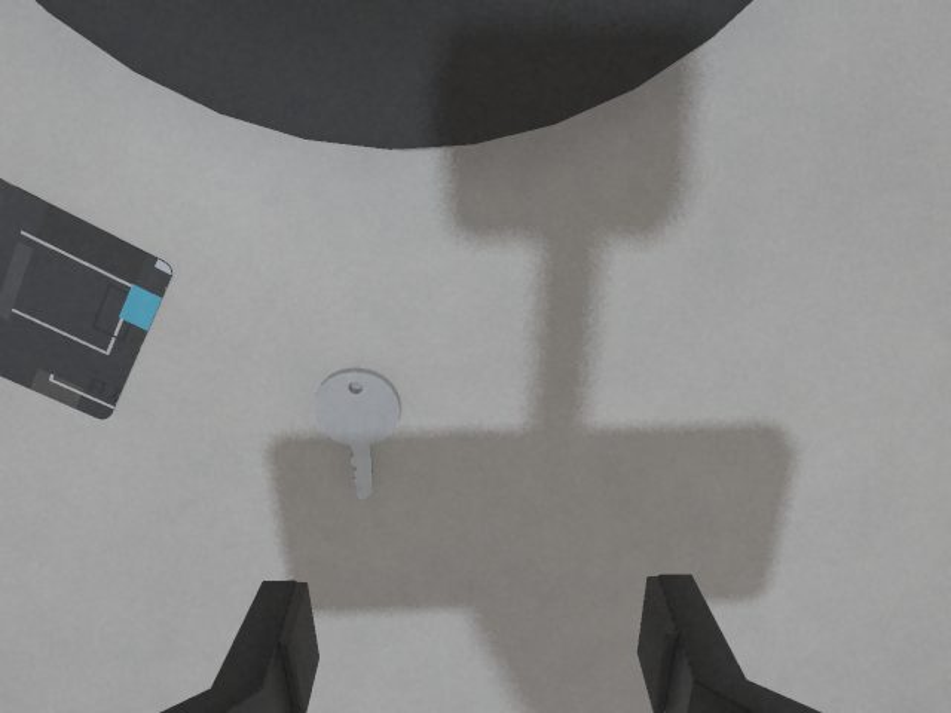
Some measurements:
Q: Determine which is closer to the fingertips between pixel (791, 415) and the key.
A: The key is nearer.
Q: Pixel (924, 544) within 10 inches of the fingers' ends?
A: yes
Q: Find how much pixel (228, 49) is above or below the end effector axis, per the wrist camera.
A: Move 3.9 inches up.
Q: How far across, left or right, is pixel (228, 49) from the jaws?
A: Maybe 2.1 inches left.
